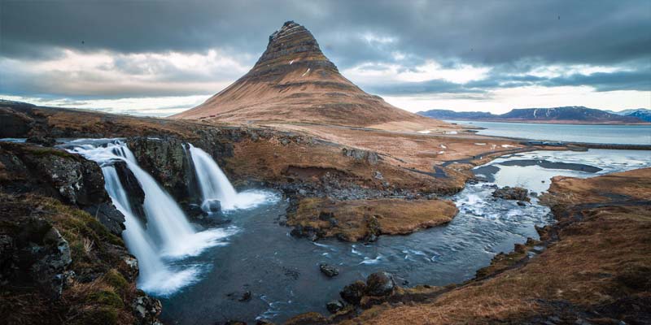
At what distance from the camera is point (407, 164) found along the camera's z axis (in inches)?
2611

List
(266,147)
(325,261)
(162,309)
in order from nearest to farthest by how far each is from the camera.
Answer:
1. (162,309)
2. (325,261)
3. (266,147)

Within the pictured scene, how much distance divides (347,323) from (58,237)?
1347 centimetres

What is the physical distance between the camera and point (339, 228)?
102 ft

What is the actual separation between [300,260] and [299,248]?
2402 millimetres

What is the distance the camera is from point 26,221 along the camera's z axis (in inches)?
445

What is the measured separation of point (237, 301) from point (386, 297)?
9.75 meters

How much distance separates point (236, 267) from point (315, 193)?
73.5ft

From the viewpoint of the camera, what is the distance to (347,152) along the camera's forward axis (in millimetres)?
58656

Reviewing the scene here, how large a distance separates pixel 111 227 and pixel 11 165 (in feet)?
23.2

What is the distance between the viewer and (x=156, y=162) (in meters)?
35.0

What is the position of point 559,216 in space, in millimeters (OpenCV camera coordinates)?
(29340, 6786, 36906)

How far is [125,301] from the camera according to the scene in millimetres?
12742

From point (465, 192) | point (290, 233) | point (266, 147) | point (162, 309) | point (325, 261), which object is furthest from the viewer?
point (266, 147)

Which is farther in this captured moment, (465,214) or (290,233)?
(465,214)

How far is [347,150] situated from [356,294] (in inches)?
1629

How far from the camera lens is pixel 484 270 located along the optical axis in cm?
2286

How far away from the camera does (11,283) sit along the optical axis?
943 cm

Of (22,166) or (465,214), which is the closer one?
(22,166)

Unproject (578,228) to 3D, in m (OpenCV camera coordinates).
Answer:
(25.42, 6.67, 29.61)

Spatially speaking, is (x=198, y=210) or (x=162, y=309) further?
(x=198, y=210)

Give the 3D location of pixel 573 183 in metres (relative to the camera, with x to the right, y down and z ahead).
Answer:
(45.81, 3.84, 54.41)

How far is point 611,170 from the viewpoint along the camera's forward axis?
72.9 m
